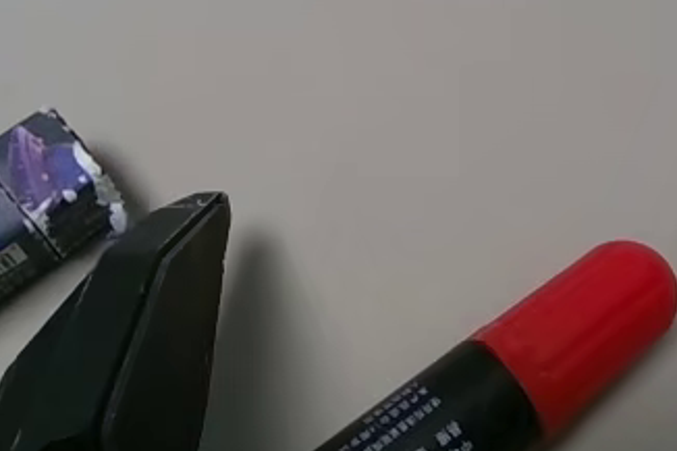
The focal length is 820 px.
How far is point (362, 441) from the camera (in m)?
0.107
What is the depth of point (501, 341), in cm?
11.5
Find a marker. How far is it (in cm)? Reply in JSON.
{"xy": [513, 383], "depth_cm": 11.1}
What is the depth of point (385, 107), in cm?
14.6
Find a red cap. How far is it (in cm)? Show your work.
Location: (603, 310)
Endpoints: (554, 279), (622, 368)
Size in pixels = sqrt((622 - 554)**2 + (368 - 279)**2) = 112 px
Physical size ~ 1.6 cm
Depth = focal length * physical size / size in pixels = 820 * 1.6 / 112 = 11.7 cm
